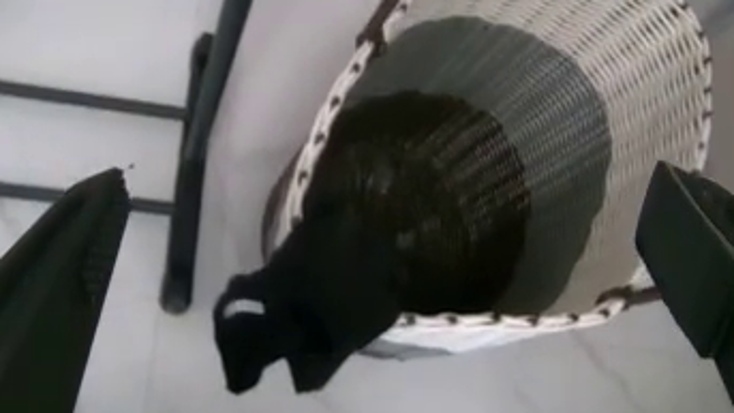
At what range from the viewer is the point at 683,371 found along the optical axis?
112.8cm

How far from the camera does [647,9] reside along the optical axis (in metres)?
0.763

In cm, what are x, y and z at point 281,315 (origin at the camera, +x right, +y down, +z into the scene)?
(-6.0, 7.6, 48.3)

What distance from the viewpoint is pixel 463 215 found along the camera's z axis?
1.040 metres

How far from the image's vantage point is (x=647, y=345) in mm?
1119

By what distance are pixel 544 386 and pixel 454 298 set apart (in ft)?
0.664

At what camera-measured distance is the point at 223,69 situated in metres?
0.701

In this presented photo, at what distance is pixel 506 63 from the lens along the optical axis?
0.874 metres

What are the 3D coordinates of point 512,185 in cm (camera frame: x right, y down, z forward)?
(20.1, -3.0, 97.5)

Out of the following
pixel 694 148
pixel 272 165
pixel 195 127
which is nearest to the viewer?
pixel 694 148

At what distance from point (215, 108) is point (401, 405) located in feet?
1.550

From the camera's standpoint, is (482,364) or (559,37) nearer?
(559,37)

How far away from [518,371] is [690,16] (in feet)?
1.771

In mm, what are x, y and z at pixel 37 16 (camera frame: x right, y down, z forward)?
(-465, -269, 952)

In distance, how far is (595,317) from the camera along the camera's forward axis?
0.571 meters

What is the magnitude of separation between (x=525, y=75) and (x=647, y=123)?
17.0 cm

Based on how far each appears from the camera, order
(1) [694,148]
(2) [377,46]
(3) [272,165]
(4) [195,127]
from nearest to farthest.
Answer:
(2) [377,46], (1) [694,148], (4) [195,127], (3) [272,165]

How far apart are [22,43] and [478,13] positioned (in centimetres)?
61.8

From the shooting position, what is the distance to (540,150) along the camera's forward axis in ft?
3.068

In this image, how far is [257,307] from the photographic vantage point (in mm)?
508

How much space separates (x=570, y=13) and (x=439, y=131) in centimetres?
27.1

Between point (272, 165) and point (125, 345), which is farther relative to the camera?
point (272, 165)
